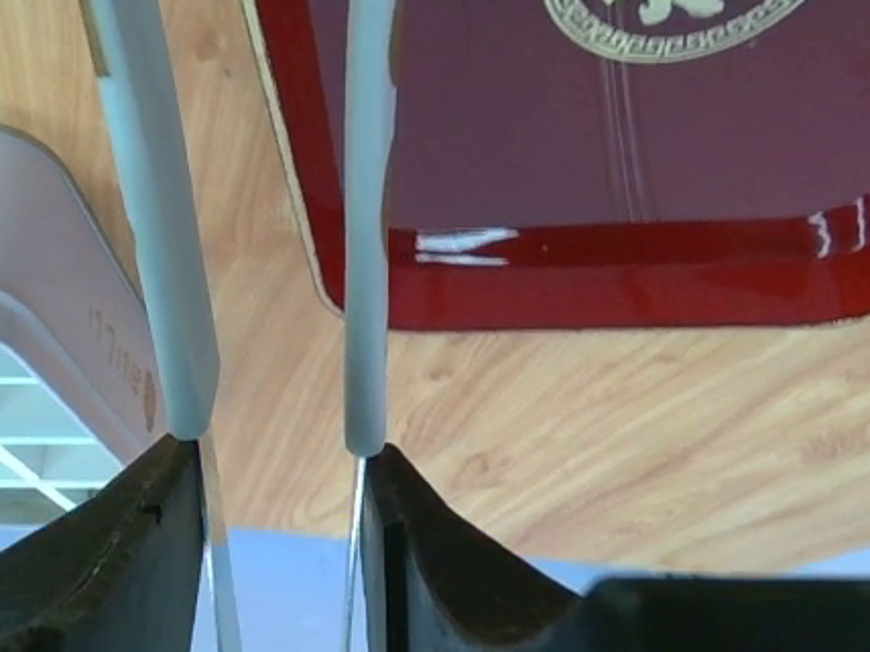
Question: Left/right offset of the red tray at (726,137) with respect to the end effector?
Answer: Best guess: 10.5 cm right.

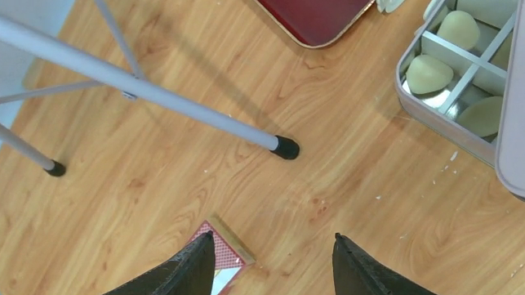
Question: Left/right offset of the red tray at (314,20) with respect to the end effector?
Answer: Best guess: 3.7 cm right.

